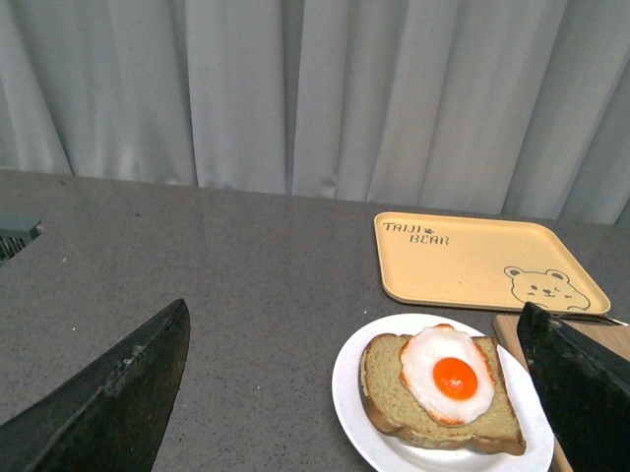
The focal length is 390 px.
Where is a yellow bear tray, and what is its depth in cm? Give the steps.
Pixel: (449, 261)
Endpoints: (379, 256), (585, 271)
Span in pixels = √((585 - 379)² + (271 - 256)²) = 207 px
Physical span ≈ 31.4 cm
Distance from the camera = focal length × physical span / span in pixels = 390 × 31.4 / 207 = 59.2 cm
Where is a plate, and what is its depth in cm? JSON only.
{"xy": [386, 452], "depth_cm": 32.4}
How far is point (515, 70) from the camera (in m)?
0.60
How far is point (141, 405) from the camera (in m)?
0.07
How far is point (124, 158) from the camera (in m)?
0.77
